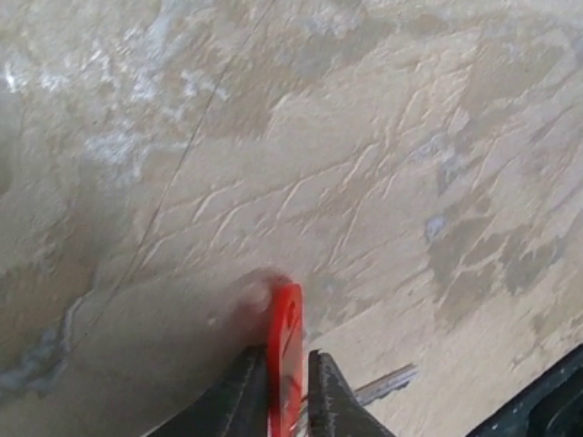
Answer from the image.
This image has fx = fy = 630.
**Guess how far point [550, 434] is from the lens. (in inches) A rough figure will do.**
11 inches, roughly.

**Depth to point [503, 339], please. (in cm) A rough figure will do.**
24 centimeters, roughly.

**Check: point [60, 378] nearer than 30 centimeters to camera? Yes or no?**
Yes.

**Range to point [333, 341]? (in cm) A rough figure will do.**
17 centimeters from the camera.

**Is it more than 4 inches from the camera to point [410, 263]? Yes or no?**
Yes.

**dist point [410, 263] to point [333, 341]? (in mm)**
About 31 millimeters.

